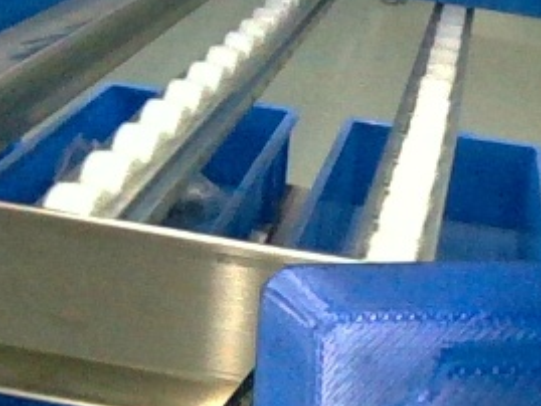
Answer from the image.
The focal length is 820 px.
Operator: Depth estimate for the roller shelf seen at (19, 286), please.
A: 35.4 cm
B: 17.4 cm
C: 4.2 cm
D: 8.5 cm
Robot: A
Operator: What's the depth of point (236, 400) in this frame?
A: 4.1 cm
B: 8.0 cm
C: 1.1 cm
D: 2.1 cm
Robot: B
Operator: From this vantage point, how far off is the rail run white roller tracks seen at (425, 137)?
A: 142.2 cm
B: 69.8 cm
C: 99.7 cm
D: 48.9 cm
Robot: D
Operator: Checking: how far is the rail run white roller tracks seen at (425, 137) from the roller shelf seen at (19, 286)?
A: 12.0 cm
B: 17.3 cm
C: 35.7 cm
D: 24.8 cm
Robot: D
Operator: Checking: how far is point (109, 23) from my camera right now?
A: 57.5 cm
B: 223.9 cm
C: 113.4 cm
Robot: A
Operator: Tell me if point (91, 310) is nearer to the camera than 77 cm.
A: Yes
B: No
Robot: A
